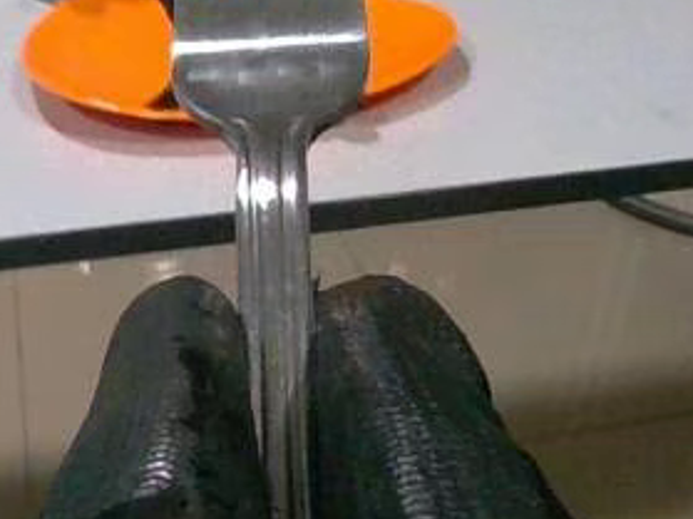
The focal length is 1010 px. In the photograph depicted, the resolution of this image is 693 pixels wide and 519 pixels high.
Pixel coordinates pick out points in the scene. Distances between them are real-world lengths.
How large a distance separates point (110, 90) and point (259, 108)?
37.0cm

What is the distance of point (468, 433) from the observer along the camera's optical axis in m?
0.07

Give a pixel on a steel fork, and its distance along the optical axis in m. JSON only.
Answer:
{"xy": [267, 3], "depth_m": 0.126}

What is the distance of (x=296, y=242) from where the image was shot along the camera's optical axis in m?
0.11

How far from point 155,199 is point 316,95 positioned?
28.1 cm

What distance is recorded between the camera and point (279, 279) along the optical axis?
10.2 cm

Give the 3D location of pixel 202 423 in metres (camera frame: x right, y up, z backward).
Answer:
(-0.010, -0.012, -0.070)

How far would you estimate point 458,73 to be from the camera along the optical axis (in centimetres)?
50.0

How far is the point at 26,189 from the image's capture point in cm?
39.6

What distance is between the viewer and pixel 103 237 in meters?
0.37

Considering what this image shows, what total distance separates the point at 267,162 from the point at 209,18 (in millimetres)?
23

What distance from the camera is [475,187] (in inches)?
16.19

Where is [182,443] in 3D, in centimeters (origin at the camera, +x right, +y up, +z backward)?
(-1.1, -1.2, -6.7)

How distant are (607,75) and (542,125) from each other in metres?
0.06

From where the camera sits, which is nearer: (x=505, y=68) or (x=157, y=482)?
(x=157, y=482)

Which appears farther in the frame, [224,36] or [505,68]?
[505,68]

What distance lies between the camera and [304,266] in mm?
104
